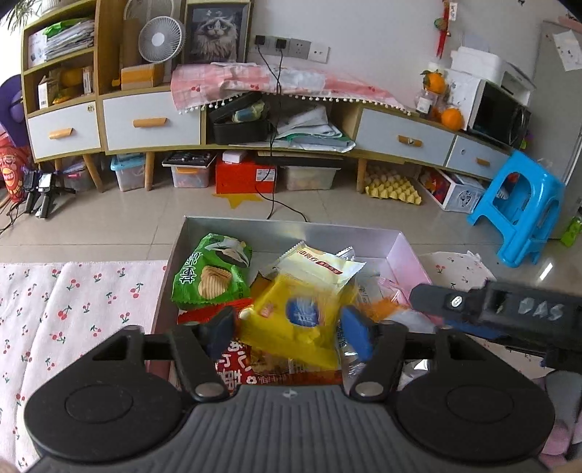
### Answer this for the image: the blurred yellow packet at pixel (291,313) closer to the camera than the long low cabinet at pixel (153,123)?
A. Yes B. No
A

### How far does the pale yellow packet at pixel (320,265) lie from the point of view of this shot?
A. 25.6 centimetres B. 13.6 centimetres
A

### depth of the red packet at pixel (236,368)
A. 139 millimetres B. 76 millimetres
A

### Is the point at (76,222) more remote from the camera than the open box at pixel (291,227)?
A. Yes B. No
A

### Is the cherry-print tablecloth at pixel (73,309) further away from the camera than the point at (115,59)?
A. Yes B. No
B

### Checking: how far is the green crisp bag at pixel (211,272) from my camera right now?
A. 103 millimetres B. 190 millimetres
B

